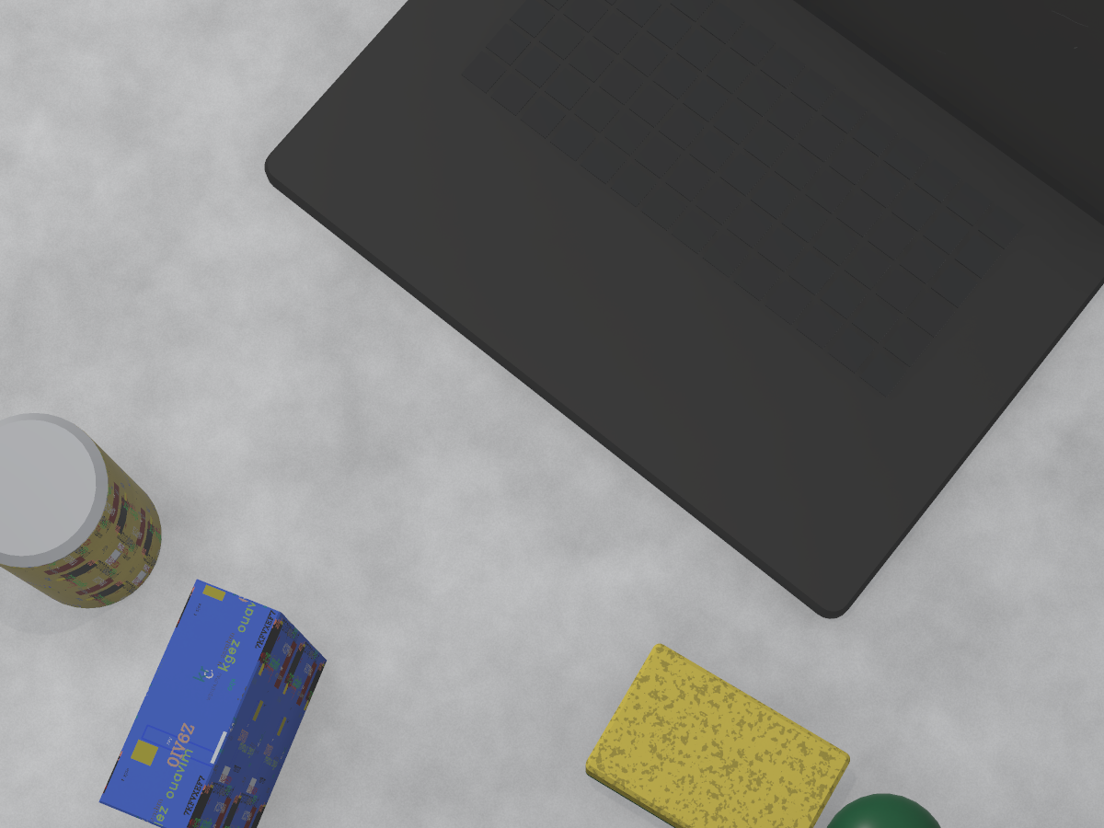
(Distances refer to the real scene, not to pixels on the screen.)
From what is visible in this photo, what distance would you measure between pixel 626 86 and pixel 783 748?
33.4 cm

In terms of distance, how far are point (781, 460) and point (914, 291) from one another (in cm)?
10.6

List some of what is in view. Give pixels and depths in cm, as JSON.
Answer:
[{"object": "laptop", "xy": [738, 234], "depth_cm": 98.1}, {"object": "box", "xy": [216, 716], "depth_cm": 78.7}]

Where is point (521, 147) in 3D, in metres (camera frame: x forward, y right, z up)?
(0.994, -0.015, 0.131)

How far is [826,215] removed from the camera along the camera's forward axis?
3.227ft

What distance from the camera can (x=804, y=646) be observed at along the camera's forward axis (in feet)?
3.100

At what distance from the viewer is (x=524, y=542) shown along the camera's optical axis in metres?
0.958

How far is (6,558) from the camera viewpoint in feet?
2.745

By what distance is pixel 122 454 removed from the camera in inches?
38.22

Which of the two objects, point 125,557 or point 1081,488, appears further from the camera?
point 1081,488

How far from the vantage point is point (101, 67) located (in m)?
1.020

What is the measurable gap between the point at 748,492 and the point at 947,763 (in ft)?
0.505

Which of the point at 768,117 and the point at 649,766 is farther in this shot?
the point at 768,117

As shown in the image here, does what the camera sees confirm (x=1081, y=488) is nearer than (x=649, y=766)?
No

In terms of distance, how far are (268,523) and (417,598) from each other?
80mm

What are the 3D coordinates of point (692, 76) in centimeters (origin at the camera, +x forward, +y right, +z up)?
(100.1, 6.9, 16.7)

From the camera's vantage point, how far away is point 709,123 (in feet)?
3.267

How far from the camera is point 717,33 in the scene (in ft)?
3.302
